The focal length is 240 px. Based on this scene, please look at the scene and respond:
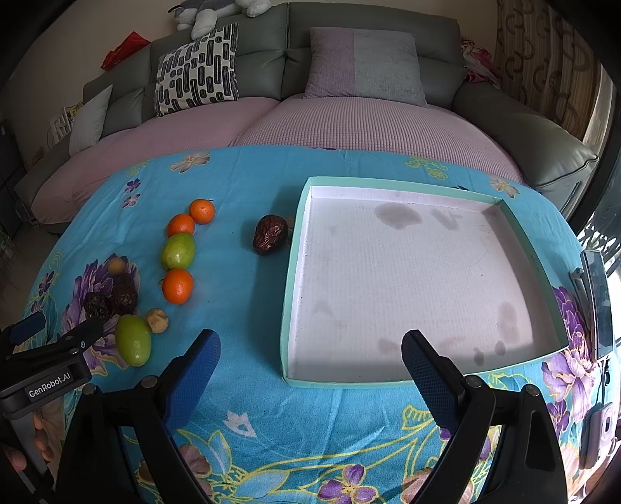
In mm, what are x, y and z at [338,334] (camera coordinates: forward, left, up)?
(188, -24, -56)

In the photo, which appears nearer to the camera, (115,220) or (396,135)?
(115,220)

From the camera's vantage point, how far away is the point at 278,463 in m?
0.127

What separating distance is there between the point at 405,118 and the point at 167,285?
606 mm

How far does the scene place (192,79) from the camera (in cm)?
60.4

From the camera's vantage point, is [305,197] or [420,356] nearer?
[420,356]

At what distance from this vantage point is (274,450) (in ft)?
0.437

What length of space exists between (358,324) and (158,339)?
0.619ft

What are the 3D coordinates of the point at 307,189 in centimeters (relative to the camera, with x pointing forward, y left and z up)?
(26.7, 0.2, 9.1)

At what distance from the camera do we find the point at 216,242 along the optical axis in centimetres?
26.2

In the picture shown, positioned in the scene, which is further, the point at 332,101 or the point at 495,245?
the point at 332,101

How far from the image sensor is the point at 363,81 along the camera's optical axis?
1.836 feet

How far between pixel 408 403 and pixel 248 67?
3.645ft

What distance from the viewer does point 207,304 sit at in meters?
0.210

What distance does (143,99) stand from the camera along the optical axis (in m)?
0.789

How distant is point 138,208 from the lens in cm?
31.5

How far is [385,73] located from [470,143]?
36.6 cm
